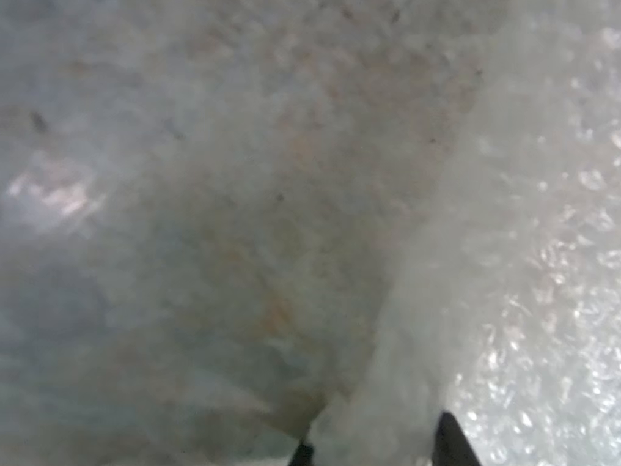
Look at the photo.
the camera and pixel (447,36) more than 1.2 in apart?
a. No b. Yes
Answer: b
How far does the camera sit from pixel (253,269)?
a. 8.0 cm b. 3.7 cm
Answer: a
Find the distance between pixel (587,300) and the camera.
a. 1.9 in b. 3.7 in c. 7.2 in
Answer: b
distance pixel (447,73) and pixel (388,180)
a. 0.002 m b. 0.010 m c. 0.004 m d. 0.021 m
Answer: d
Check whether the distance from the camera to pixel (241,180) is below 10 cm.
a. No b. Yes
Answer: b
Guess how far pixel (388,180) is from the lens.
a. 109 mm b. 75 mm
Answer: b
